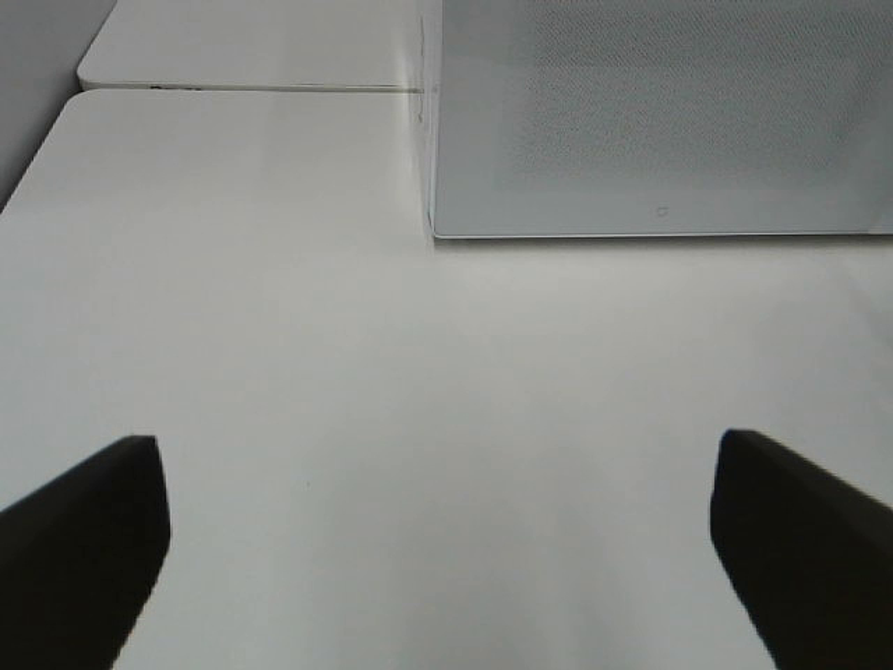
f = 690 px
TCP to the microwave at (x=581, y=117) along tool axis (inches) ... 14.2
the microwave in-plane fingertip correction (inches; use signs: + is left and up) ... [-3.7, +1.0]
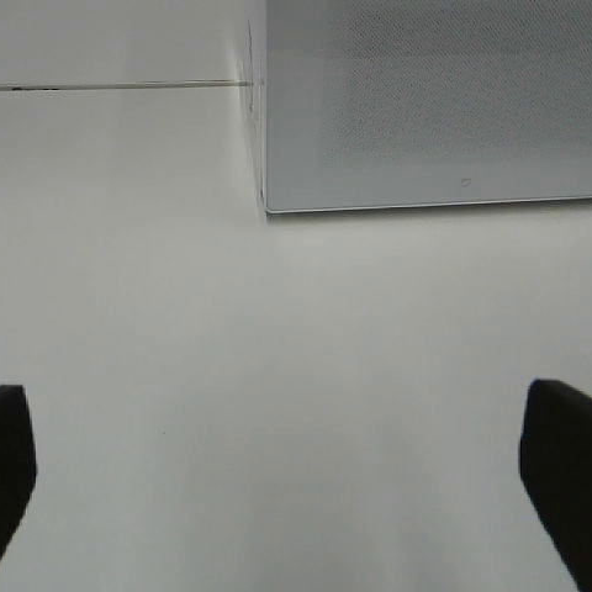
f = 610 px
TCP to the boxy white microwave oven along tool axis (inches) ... 13.5
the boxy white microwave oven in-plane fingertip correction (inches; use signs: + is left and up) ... [-3.3, +1.1]
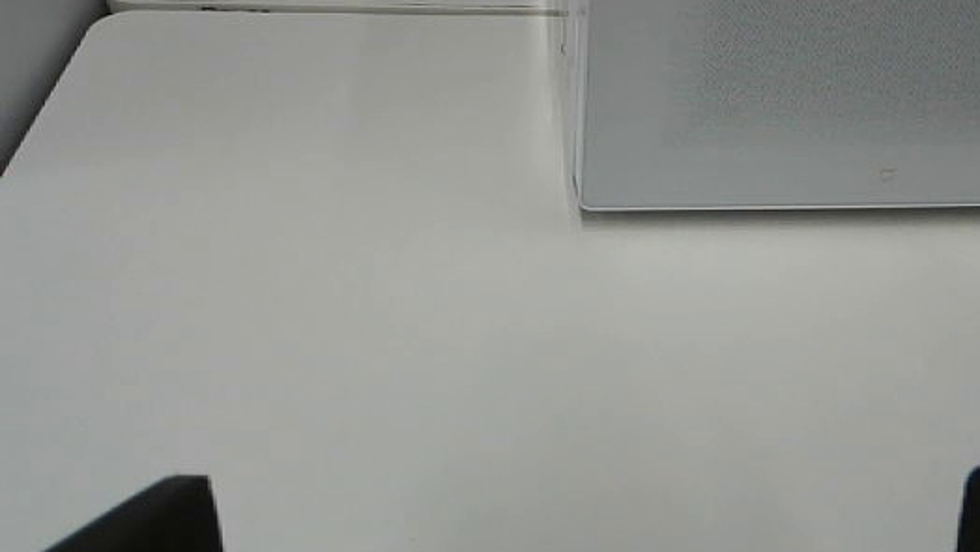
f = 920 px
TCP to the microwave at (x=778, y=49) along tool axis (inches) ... 14.2
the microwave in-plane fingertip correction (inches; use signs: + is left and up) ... [-3.7, +1.0]
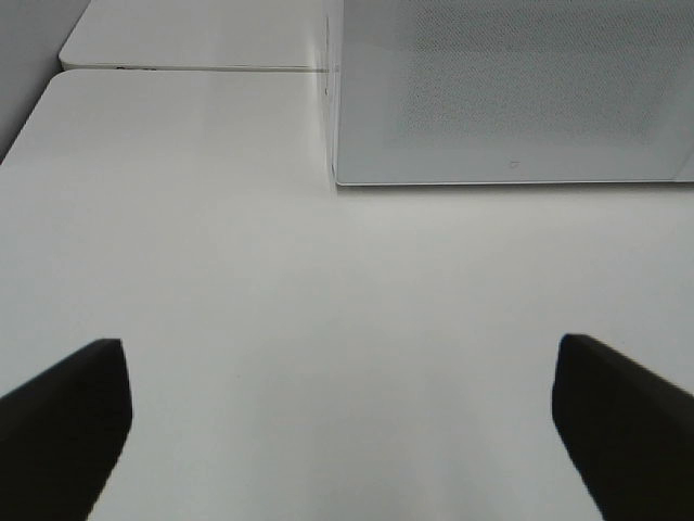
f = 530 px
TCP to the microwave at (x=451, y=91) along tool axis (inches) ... 14.2
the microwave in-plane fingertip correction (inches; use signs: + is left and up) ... [-3.7, +1.0]
